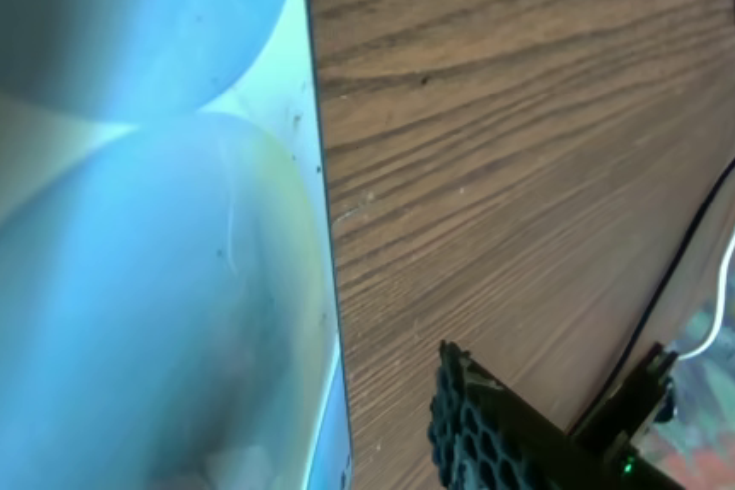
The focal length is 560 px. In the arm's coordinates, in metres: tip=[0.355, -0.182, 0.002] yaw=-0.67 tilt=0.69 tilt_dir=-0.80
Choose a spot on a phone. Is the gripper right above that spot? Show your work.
Phone: pixel (48, 309)
Where the gripper would land: (270, 350)
Offset right in the picture ~ -0.033 m
Offset up in the picture ~ 0.032 m
Picture right, in the arm's axes = (cos(yaw), sin(yaw)) = (cos(-0.67), sin(-0.67)) = (0.784, -0.621)
Picture up, in the arm's axes = (-sin(yaw), cos(yaw)) = (0.621, 0.784)
Move = offset right * picture right + offset up * picture up = -0.033 * (0.784, -0.621) + 0.032 * (0.621, 0.784) = (-0.006, 0.046) m
Target = tip + move = (0.355, -0.182) + (-0.006, 0.046) = (0.349, -0.136) m
Length of the move = sqrt((-0.006)**2 + 0.046**2) = 0.046 m
Lined up (within 0.02 m)? 0.046 >= 0.02, so no
